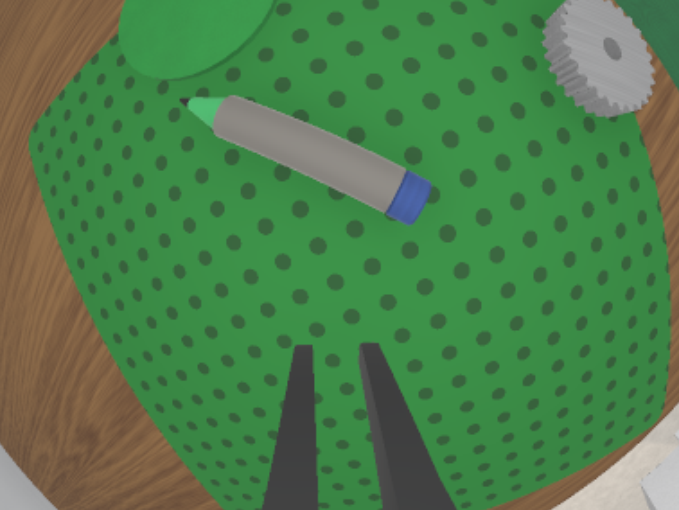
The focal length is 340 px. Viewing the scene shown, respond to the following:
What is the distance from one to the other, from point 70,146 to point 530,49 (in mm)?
244

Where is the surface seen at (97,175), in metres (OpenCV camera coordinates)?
(-0.130, -0.045, 0.145)

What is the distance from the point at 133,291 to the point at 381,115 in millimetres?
152

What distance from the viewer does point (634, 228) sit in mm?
120

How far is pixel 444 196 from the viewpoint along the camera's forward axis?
0.130 meters

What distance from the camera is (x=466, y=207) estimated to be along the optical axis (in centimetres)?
13.0

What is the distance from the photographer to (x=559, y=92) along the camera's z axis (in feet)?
0.373

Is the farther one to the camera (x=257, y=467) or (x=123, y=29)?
(x=257, y=467)

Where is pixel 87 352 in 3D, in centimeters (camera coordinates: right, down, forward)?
(-17.0, 6.7, 17.5)

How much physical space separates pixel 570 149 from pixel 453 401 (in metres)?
0.128

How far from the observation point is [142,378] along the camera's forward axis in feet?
0.553

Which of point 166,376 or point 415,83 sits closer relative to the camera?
point 415,83

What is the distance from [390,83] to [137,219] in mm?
136

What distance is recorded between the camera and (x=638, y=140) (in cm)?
11.1

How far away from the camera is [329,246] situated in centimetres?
13.9

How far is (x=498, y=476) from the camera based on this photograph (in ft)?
0.511

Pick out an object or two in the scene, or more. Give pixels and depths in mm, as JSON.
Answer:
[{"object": "marker", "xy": [315, 155], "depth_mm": 114}, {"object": "coaster", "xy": [198, 4], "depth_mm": 117}, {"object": "gear", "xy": [590, 60], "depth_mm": 92}]
